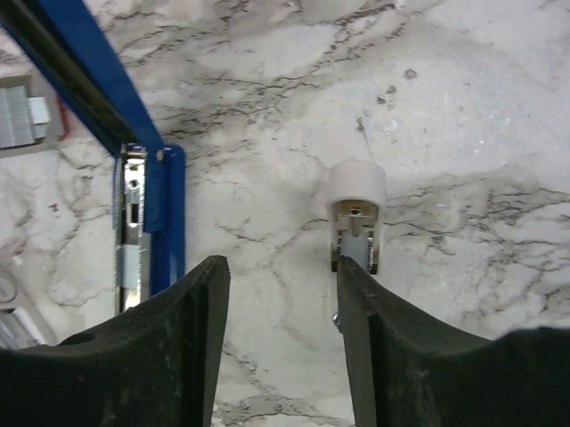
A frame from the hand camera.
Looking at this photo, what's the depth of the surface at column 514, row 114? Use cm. 18.8 centimeters
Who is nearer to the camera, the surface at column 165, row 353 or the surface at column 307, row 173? the surface at column 165, row 353
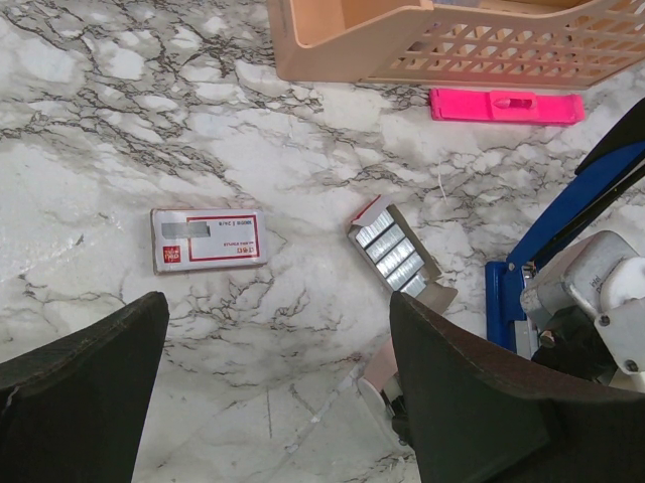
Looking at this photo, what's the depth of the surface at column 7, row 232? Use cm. 23.4 centimeters
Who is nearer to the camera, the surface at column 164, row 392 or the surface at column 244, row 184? the surface at column 164, row 392
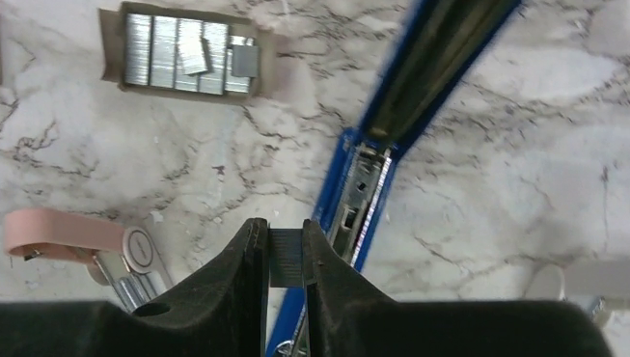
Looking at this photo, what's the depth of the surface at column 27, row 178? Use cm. 23.3 centimeters
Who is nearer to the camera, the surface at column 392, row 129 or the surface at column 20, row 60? the surface at column 392, row 129
